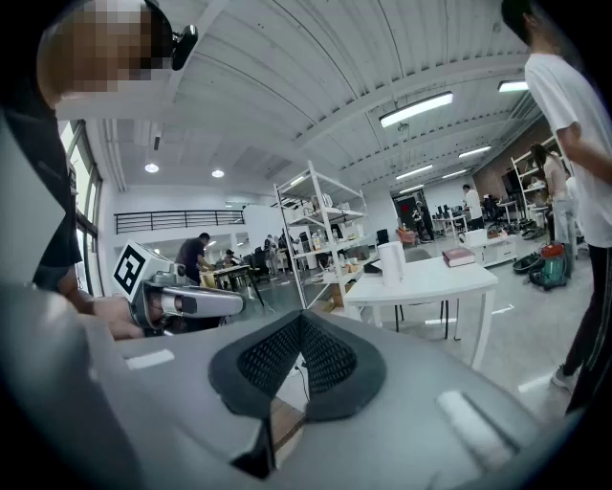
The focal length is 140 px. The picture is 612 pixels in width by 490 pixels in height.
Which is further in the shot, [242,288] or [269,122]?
[242,288]

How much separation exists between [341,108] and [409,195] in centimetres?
513.2

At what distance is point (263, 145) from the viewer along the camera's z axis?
6.614 feet

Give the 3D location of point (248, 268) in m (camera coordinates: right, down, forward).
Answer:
(-0.923, 0.472, 2.310)

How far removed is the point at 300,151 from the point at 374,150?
1919mm

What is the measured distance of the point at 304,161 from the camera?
103.67 inches

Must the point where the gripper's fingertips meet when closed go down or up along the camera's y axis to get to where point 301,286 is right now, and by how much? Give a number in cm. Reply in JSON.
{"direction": "down", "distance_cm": 52.7}

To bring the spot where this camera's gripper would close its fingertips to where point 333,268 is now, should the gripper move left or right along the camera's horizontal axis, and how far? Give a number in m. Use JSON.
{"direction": "right", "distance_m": 0.376}

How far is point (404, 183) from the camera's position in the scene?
485.5 cm

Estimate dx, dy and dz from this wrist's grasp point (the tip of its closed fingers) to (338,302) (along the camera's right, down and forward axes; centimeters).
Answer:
(45.9, 77.0, 168.0)

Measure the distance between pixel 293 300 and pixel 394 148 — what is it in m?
4.048

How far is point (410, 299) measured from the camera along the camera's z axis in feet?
1.920

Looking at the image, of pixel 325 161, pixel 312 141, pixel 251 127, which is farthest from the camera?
pixel 325 161

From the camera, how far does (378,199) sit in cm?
535.5

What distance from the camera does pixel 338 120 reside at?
1703mm

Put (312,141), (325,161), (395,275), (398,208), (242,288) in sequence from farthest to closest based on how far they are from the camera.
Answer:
(398,208) → (242,288) → (325,161) → (312,141) → (395,275)

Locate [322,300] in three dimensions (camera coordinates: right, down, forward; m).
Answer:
(0.268, 0.848, 1.924)

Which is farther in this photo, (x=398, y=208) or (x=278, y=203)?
(x=398, y=208)

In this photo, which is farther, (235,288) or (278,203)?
(235,288)

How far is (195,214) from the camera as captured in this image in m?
4.989

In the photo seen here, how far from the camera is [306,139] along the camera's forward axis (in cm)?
206.5

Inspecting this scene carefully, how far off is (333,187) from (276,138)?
121.5 centimetres

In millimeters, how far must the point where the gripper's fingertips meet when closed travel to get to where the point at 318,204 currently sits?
1532

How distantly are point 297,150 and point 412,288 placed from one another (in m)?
2.547

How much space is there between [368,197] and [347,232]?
4.021 m

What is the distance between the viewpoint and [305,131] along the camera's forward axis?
204.7 cm

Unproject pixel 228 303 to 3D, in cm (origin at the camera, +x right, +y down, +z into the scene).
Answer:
(-9.3, 7.8, 15.9)
